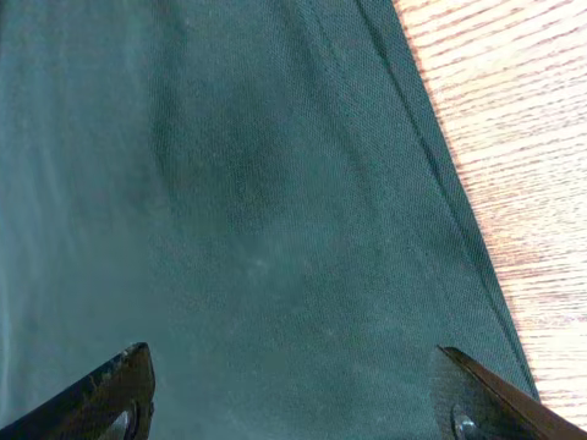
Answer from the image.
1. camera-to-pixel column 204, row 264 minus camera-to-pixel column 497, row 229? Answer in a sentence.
The camera's distance to pixel column 204, row 264 is greater than its distance to pixel column 497, row 229 by 5.3 cm.
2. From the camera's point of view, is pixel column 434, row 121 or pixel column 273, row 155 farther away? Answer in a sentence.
As for pixel column 273, row 155 and pixel column 434, row 121, the farther away is pixel column 273, row 155.
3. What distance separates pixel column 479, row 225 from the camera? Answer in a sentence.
As far as I can tell, pixel column 479, row 225 is 14.1 cm from the camera.
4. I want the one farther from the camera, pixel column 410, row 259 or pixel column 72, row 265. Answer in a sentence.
From the camera's viewpoint, the farther of pixel column 410, row 259 and pixel column 72, row 265 is pixel column 72, row 265.
